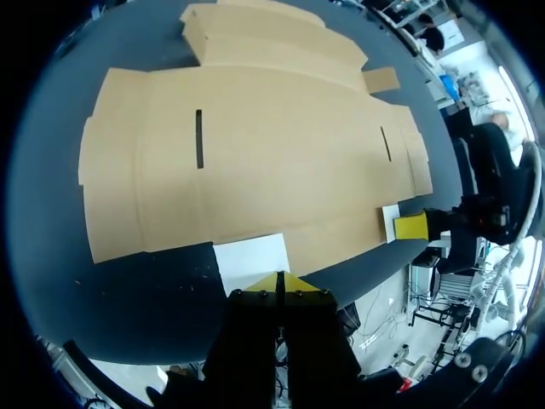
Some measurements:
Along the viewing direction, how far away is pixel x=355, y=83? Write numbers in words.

seventeen centimetres

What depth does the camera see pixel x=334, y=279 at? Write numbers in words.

thirteen centimetres

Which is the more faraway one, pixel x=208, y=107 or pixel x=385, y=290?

pixel x=385, y=290

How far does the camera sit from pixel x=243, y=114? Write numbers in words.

twelve centimetres

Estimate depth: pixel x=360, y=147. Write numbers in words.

sixteen centimetres

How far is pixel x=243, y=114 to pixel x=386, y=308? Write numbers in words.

one hundred sixty-nine centimetres

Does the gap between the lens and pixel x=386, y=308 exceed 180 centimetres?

no

